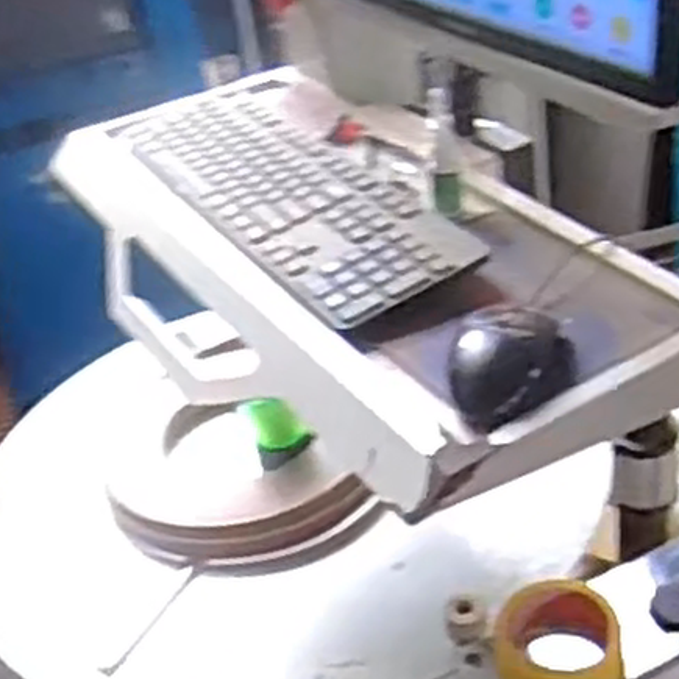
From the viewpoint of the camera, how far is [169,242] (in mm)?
925

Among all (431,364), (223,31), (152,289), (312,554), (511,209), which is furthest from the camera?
(223,31)

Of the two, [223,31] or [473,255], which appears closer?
[473,255]

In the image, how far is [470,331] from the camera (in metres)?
0.710

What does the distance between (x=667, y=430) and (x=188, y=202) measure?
0.569 metres

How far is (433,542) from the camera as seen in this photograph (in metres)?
1.074

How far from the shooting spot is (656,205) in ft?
8.812

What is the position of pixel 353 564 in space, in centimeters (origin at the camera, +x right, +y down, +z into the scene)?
(1.4, 20.8, 107.7)

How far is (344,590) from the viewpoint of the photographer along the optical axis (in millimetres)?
1056

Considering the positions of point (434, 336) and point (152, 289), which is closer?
point (434, 336)

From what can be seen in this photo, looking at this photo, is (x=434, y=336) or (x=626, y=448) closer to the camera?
(x=434, y=336)

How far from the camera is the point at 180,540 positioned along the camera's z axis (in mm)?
1139

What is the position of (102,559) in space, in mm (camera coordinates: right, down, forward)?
(-229, 211, 1131)

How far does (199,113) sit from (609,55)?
0.439 metres

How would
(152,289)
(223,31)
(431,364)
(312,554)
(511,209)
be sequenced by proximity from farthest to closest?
(223,31), (312,554), (152,289), (511,209), (431,364)

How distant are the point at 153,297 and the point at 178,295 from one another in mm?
26

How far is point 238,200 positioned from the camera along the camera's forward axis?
35.96 inches

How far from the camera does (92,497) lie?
1193 millimetres

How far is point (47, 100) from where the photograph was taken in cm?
172.6

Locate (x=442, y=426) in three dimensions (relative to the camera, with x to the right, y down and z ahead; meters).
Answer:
(0.062, 0.052, 0.682)

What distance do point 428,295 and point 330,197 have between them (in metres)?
0.161

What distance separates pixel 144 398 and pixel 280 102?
0.393 meters

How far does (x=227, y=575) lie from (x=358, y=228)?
1.346ft
